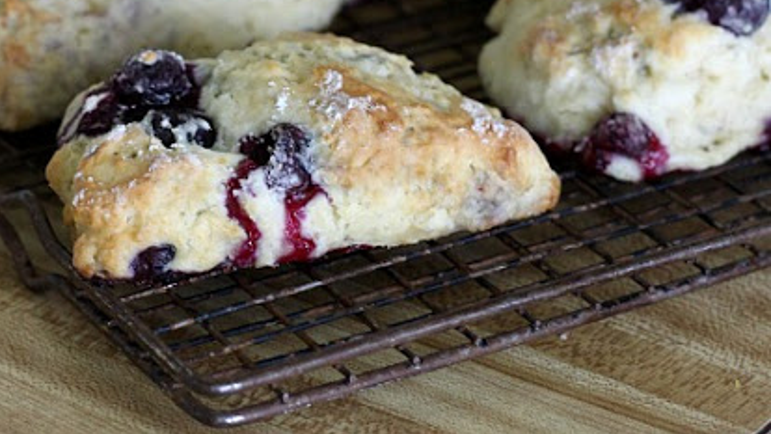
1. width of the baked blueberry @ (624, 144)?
15 millimeters
